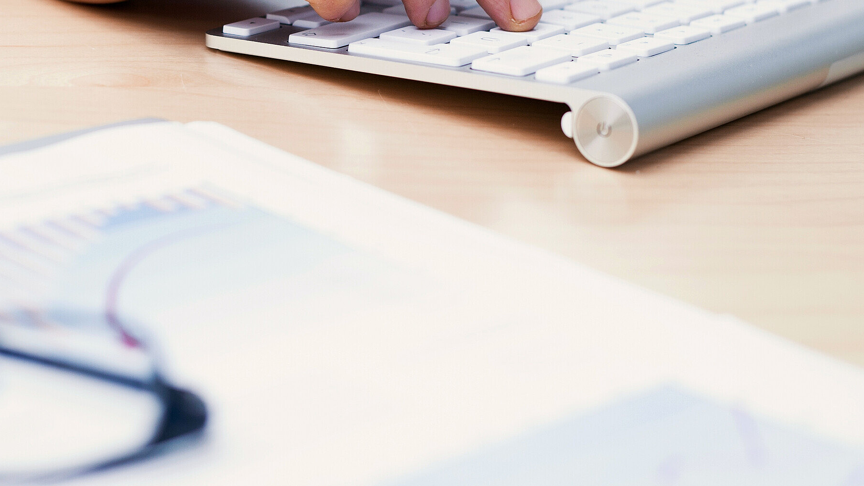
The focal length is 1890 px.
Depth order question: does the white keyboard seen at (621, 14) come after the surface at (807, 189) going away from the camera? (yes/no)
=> Yes.
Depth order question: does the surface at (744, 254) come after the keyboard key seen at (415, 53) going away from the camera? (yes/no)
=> No.
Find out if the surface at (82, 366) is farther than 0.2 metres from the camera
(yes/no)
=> Yes.
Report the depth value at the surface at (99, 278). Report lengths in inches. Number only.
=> 15.5
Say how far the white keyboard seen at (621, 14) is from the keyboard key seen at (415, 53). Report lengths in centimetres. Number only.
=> 7.4
